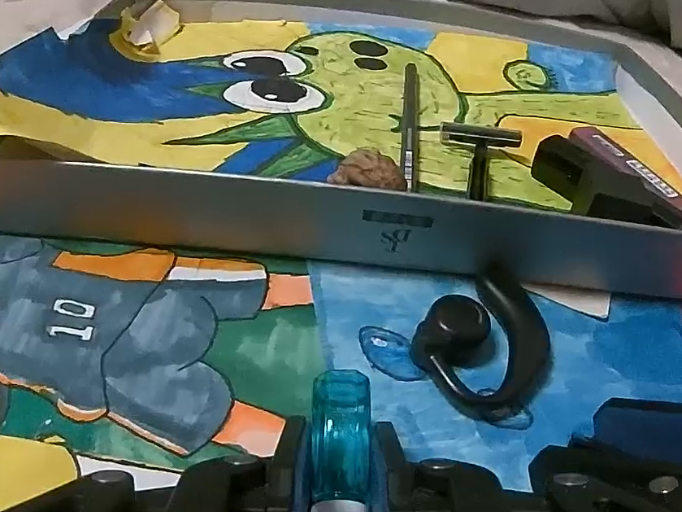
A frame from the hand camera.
> Depth comparison between the dark pencil seen at (411, 71) and the black ear-hook earpiece seen at (452, 332): which is farther?
dark pencil
> need width of the black ear-hook earpiece seen at (452, 332)
Measure in inches.
1.7
> I'd like to know the distance between the black ear-hook earpiece seen at (452, 332) and the dark pencil seen at (411, 71). Measure in inches.
8.7
